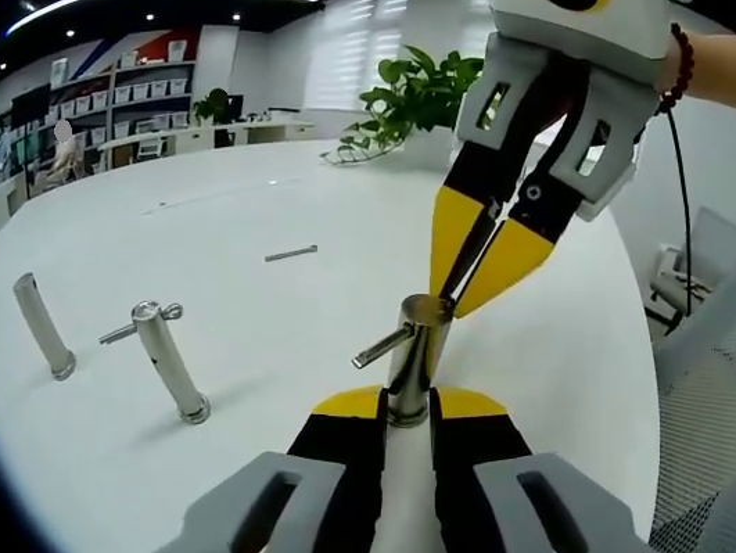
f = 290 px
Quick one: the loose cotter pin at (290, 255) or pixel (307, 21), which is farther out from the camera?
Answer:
Probably pixel (307, 21).
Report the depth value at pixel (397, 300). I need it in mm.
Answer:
Approximately 218mm.
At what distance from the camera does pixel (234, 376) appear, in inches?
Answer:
The camera is 5.6in from pixel (234, 376).
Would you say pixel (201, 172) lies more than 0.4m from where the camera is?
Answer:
Yes
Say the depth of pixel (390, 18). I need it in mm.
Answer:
Close to 2302mm.
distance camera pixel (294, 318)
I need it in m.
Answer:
0.190m.
